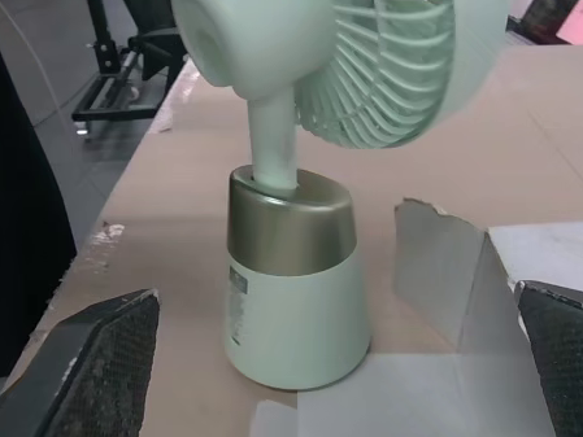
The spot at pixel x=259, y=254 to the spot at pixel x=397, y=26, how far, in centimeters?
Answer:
Roughly 10.9 centimeters
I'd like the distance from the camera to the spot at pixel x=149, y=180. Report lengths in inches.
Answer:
Roughly 17.4 inches
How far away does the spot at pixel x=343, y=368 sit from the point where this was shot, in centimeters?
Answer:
Roughly 25.3 centimeters
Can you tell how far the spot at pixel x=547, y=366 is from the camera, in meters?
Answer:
Roughly 0.087 meters
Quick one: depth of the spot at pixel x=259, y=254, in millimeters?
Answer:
Roughly 228 millimeters
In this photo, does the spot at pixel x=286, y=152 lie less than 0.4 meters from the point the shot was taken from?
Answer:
Yes
